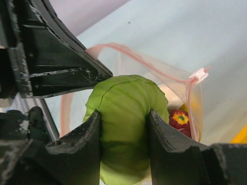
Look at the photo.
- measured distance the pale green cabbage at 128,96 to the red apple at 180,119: 15 cm.
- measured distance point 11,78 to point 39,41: 4 cm.
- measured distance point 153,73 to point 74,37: 34 cm.
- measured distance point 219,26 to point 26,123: 58 cm.
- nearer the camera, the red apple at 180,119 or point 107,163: Point 107,163.
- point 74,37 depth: 16 cm.
